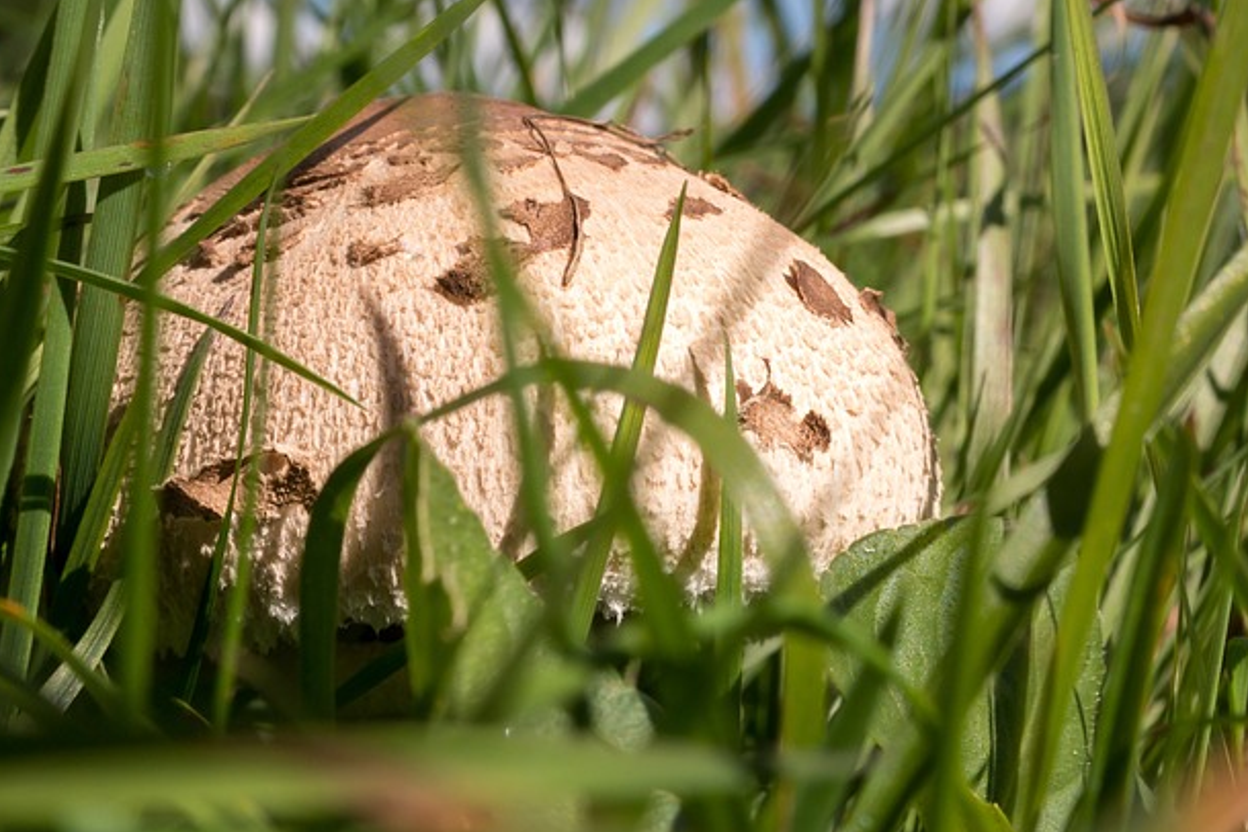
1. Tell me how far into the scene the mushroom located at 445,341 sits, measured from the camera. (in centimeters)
The camera is 20.4 centimeters from the mushroom located at 445,341.
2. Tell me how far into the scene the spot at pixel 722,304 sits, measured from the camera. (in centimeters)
The camera is 21.1 centimeters from the spot at pixel 722,304.
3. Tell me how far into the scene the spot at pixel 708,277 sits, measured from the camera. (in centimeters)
The camera is 21.4 centimeters from the spot at pixel 708,277.
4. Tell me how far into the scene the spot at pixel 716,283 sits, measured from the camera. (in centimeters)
The camera is 21.4 centimeters from the spot at pixel 716,283.
